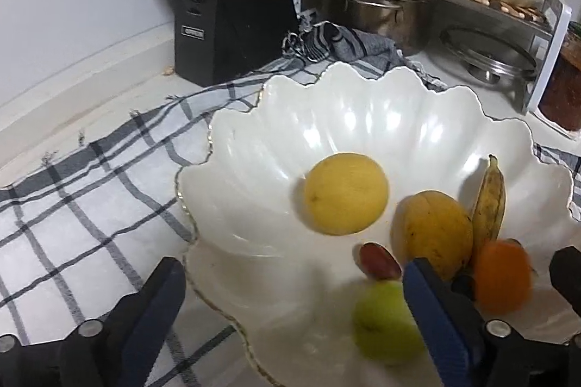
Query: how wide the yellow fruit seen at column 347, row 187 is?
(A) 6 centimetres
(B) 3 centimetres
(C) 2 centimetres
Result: (A)
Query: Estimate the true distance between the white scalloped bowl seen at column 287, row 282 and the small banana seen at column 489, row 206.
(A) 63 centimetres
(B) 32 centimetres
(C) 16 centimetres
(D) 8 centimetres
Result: (C)
